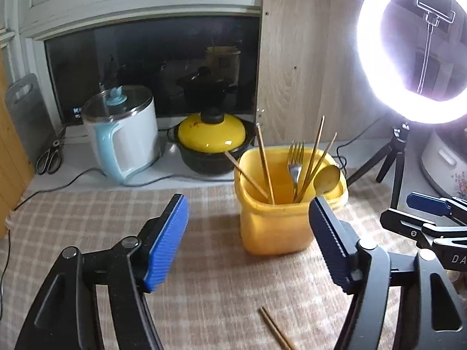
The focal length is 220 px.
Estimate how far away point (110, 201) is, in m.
0.369
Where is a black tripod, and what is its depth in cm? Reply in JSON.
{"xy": [393, 151], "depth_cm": 34.7}
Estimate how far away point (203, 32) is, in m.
0.498
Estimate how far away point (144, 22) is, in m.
0.445
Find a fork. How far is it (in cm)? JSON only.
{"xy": [297, 147], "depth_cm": 32.6}
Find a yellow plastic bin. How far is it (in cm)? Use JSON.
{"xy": [279, 229], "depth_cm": 26.1}
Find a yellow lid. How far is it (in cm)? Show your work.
Pixel: (209, 131)
Endpoints: (177, 131), (245, 131)
Apparent span = 245 − 177 = 68 px
True span ≈ 14.1 cm
Depth = focal length × true span ÷ apparent span = 220 × 14.1 ÷ 68 = 45.6 cm
